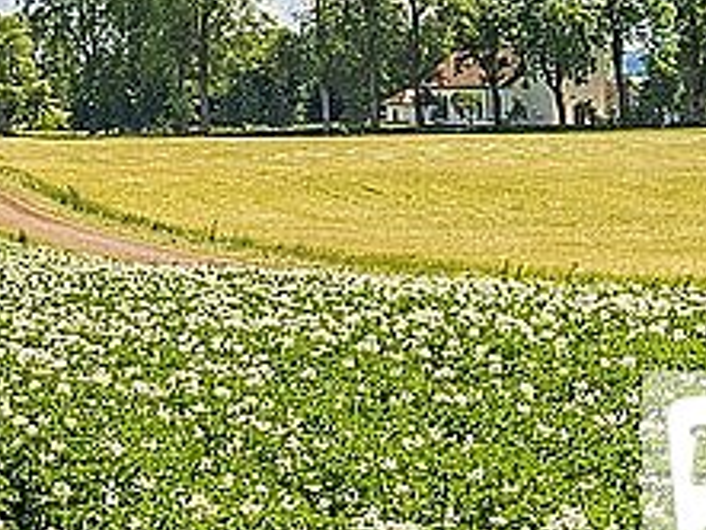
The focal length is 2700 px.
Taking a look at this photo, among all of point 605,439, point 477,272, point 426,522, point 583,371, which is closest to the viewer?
point 426,522

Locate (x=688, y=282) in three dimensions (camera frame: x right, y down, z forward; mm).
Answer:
(5516, 292, 44301)

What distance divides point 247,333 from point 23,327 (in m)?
3.30

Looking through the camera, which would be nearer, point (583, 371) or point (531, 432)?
point (531, 432)

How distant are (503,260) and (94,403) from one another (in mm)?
31293

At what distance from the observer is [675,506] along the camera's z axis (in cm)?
1678

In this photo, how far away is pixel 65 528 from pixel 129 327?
13.4 metres

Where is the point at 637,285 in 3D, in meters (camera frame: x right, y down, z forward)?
(4.56, 0.34, 43.21)

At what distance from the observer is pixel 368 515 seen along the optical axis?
687 inches

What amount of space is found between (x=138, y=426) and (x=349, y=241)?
41.7 metres

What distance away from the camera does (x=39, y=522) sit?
63.6 ft

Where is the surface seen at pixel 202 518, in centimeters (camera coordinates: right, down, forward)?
(-97, 164, 1758)

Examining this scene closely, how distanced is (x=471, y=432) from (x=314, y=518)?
14.0 ft

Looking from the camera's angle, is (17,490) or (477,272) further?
(477,272)

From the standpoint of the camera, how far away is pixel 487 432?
2134 cm

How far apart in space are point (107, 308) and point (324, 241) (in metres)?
28.7

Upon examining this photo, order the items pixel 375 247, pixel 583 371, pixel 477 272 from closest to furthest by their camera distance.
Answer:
pixel 583 371 → pixel 477 272 → pixel 375 247

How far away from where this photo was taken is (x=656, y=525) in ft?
53.8

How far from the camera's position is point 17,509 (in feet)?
65.7

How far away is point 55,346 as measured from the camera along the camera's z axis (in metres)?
29.7

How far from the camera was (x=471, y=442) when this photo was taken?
20926mm

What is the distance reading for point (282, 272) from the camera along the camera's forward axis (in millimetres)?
48757

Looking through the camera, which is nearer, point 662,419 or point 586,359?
point 662,419
